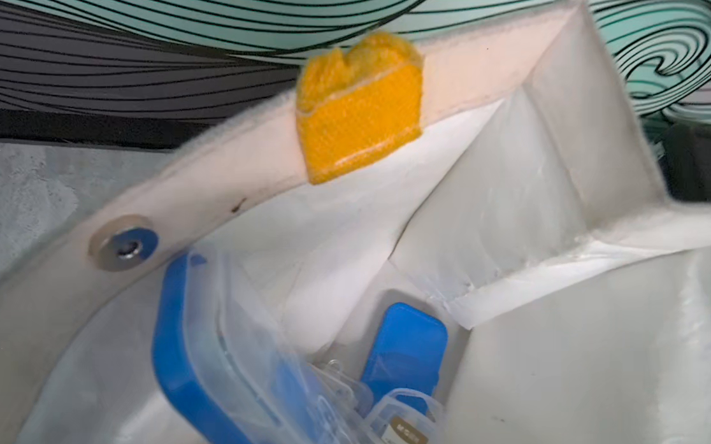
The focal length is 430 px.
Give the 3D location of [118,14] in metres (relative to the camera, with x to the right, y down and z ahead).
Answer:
(-0.147, -0.120, 0.289)

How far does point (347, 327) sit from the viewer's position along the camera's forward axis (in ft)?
0.957

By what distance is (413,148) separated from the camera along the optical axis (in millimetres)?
149

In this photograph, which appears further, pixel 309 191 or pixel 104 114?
pixel 104 114

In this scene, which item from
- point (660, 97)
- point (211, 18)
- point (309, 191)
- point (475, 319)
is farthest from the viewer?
point (660, 97)

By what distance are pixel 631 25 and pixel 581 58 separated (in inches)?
10.25

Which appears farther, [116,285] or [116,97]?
[116,97]

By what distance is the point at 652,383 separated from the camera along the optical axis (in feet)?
0.539

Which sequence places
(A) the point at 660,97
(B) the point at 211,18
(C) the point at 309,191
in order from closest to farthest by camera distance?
(C) the point at 309,191, (B) the point at 211,18, (A) the point at 660,97

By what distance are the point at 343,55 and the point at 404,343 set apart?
0.709 feet

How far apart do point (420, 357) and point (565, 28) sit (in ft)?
0.693

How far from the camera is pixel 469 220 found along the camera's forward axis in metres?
0.199

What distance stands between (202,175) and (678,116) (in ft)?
1.580

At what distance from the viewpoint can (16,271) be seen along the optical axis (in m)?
0.092

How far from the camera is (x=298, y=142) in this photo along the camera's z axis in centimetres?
11.4

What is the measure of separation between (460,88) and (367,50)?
3.7 cm

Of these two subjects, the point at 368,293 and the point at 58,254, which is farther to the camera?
the point at 368,293

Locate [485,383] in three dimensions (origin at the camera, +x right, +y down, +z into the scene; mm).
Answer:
(82, 96, 260)

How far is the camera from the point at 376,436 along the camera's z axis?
22.1 centimetres

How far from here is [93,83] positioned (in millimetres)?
330

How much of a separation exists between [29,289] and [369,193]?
0.349 feet

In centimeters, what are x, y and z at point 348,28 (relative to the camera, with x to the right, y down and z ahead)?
(-0.4, -12.2, 31.0)

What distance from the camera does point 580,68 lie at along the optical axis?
0.128 meters
